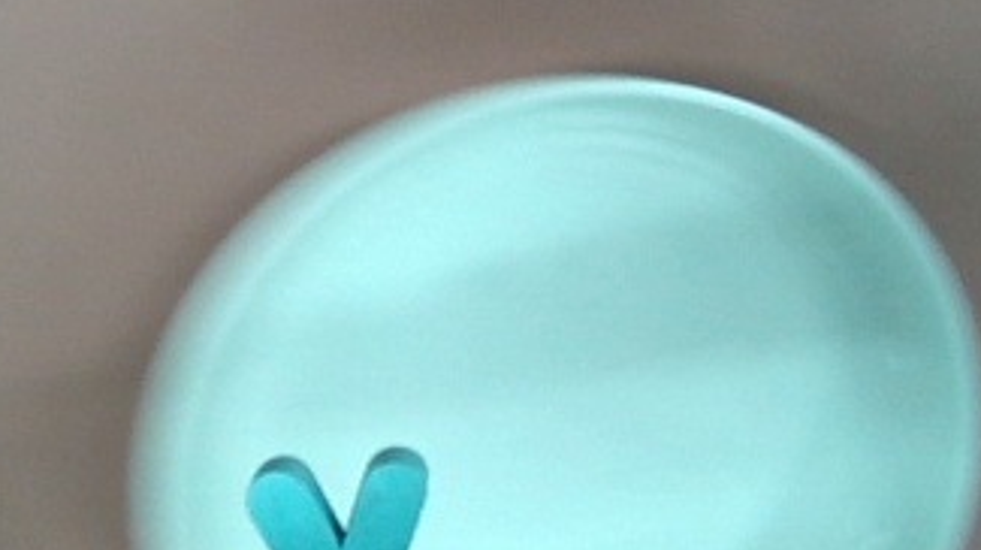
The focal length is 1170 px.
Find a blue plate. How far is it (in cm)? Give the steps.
Position in the image: (671, 352)
Edge pixels: (177, 318), (974, 505)
Size in pixels = √((974 - 177)² + (505 - 318)²) = 819 px
Physical size ≈ 20.3 cm
Distance = focal length · physical size / size in pixels = 1170 · 20.3 / 819 = 29.0 cm
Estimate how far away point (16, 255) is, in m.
0.272
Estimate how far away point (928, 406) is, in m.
0.290
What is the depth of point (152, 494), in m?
0.293
